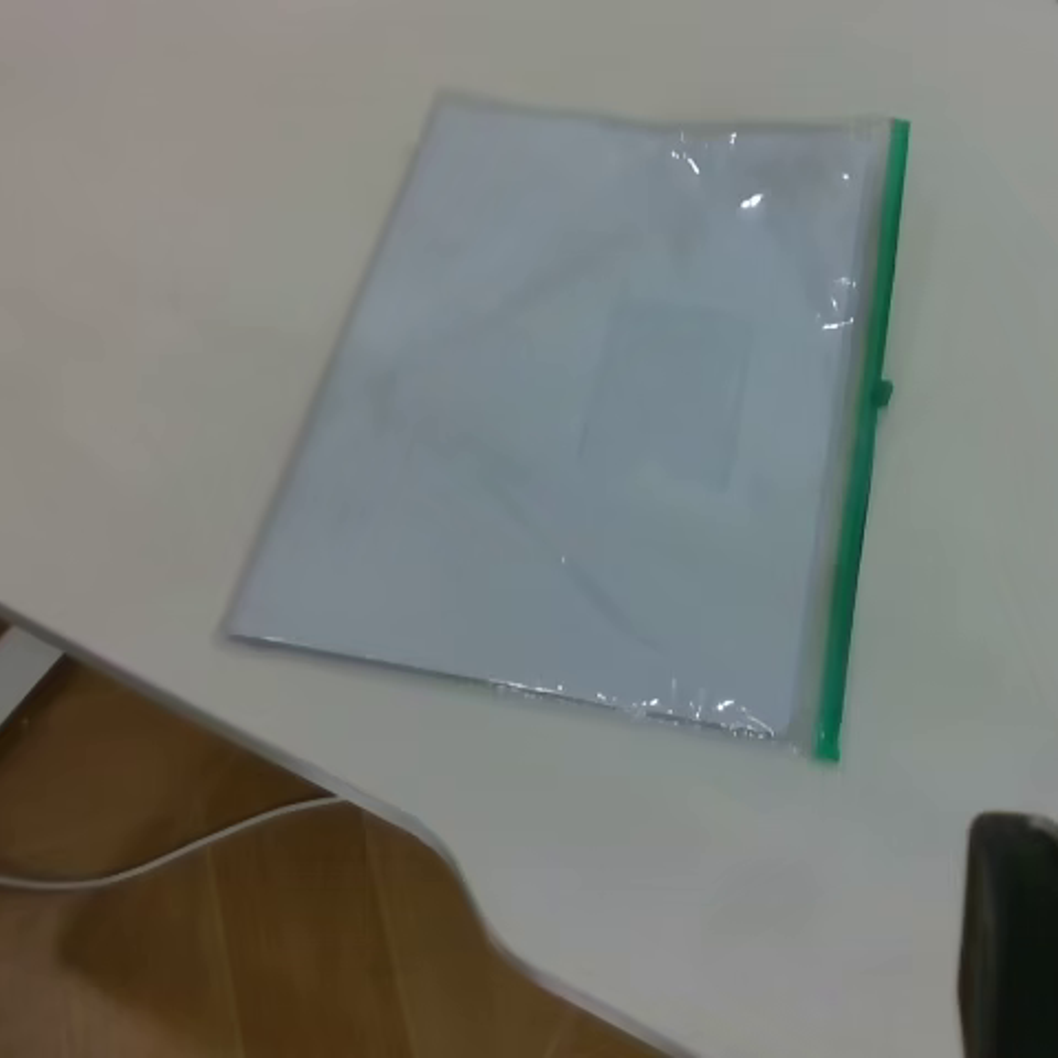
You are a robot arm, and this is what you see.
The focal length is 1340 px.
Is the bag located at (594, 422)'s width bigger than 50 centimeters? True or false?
False
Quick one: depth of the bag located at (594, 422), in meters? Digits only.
0.574
